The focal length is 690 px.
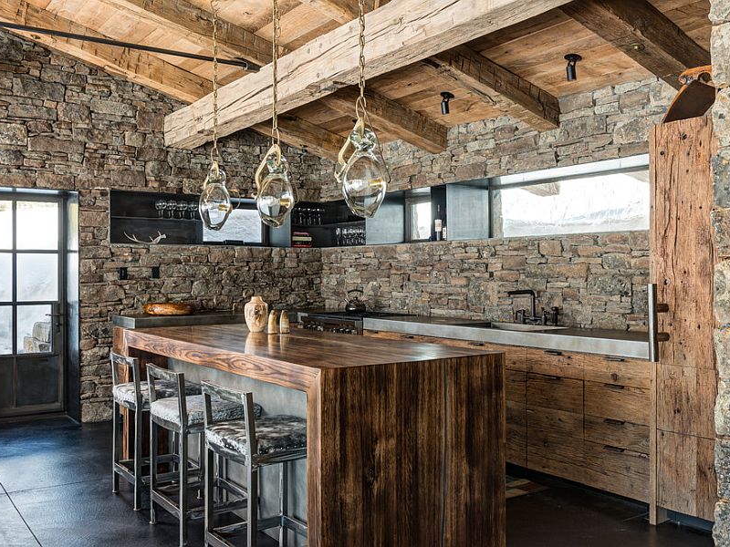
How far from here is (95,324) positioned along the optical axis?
6.67 meters

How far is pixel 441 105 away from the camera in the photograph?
19.1 feet

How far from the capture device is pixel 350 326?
6.53 metres

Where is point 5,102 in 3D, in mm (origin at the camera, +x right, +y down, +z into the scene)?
(-3296, -1567, 6312)

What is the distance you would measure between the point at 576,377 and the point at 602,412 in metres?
0.27

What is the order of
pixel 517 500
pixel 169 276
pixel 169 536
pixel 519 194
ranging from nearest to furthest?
pixel 169 536, pixel 517 500, pixel 519 194, pixel 169 276

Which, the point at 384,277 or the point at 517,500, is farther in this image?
the point at 384,277

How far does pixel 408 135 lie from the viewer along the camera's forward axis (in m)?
6.17

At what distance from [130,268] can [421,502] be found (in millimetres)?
4794

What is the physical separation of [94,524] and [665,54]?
4236 mm

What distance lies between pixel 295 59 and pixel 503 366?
10.1 ft

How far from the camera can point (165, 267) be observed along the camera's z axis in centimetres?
706

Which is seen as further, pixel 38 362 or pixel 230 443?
pixel 38 362

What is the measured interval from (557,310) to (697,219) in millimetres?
1823

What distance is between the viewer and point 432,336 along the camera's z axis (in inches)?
221

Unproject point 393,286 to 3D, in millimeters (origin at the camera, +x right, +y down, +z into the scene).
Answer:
(290, 134, 7024)

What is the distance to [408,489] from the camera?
115 inches

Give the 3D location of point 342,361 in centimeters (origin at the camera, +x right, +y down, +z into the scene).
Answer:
(-9, 37, 294)

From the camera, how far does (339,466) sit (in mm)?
2749

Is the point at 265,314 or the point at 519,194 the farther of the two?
the point at 519,194

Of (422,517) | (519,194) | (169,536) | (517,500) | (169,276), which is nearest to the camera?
(422,517)

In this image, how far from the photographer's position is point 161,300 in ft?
23.0

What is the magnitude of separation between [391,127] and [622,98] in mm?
1960
